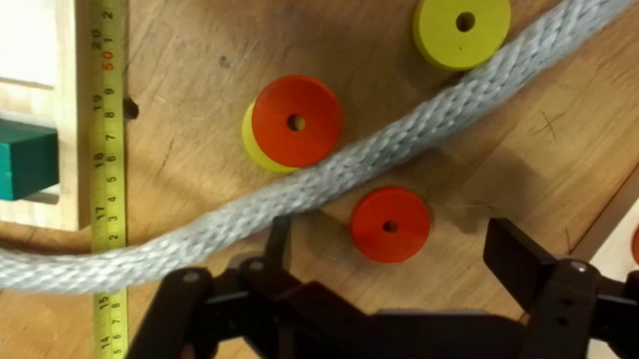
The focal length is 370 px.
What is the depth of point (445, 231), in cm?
17.9
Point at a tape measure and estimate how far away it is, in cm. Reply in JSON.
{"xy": [110, 324], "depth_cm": 19.5}
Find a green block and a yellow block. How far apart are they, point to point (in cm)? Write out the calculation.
Green block: pixel (27, 141), depth ≈ 14.3 cm
Yellow block: pixel (460, 26), depth ≈ 14.9 cm
Offset in the image plane ≈ 17.8 cm
Depth offset = 14.9 - 14.3 = 0.6 cm
Distance = √(offset in the image plane² + depth offset²) = √(17.8² + 0.6²) = 17.8 cm
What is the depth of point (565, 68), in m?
0.157
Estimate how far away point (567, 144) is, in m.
0.166
